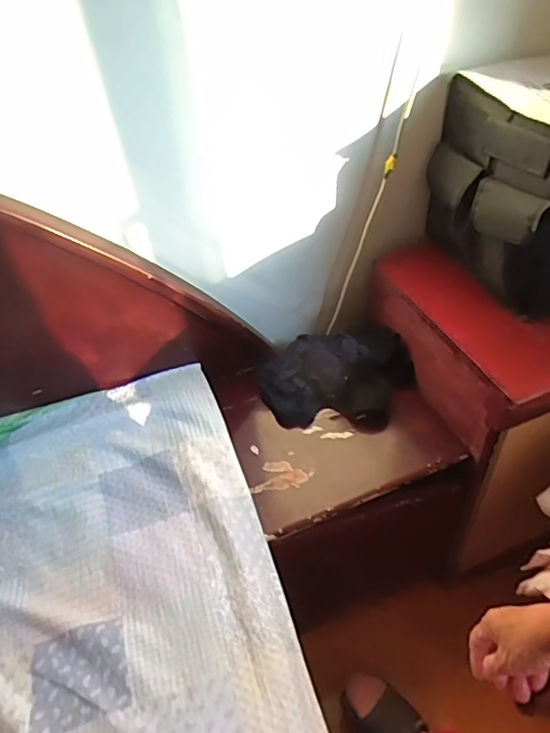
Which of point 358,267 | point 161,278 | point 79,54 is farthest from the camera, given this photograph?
point 358,267

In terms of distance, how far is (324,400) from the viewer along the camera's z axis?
975 millimetres

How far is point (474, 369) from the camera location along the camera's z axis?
805 mm

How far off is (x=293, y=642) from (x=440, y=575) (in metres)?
0.576

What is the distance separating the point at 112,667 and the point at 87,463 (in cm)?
32.9

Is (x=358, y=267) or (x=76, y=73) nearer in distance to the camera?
(x=76, y=73)

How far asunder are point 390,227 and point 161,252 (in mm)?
422

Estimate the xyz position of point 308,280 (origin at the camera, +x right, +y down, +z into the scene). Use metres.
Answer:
(0.067, -0.169, 1.049)

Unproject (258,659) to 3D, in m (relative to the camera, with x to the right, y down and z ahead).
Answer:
(-0.021, 0.371, 0.672)

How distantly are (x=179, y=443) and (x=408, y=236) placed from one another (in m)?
0.573

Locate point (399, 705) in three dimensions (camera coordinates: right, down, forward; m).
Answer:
(0.233, 0.633, 0.989)

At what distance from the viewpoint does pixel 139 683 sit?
0.668 meters

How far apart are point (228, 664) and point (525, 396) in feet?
1.769

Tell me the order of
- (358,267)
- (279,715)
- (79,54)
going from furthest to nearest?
(358,267), (79,54), (279,715)

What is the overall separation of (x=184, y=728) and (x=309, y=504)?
343mm

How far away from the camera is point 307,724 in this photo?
0.632m

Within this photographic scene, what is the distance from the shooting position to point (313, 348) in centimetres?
101.5

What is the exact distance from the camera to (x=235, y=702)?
2.109 feet

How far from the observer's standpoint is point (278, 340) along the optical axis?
1.101 meters

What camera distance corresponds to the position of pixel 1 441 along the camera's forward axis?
0.931 m

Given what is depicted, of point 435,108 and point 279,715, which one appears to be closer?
point 279,715

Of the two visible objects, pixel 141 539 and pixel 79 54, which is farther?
pixel 141 539

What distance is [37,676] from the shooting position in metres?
0.696
